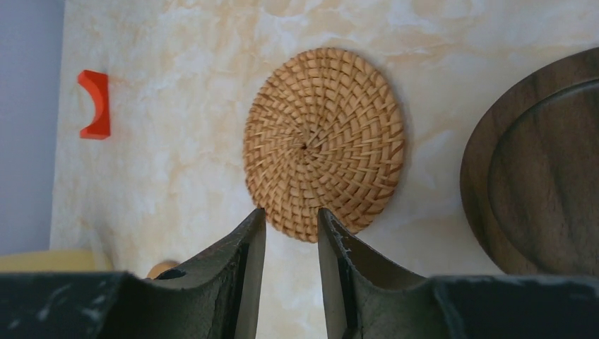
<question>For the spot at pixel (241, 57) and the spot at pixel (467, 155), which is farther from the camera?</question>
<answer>the spot at pixel (241, 57)</answer>
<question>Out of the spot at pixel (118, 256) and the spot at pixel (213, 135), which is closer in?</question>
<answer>the spot at pixel (213, 135)</answer>
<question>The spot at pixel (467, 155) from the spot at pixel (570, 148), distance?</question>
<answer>about 31 mm</answer>
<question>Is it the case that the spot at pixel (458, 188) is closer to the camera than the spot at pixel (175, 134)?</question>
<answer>yes</answer>
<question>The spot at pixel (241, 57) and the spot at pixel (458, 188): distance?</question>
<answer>about 164 mm</answer>
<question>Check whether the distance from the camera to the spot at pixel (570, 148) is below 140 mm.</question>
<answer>yes</answer>
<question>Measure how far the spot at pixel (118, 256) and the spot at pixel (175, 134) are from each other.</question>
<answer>about 176 mm</answer>
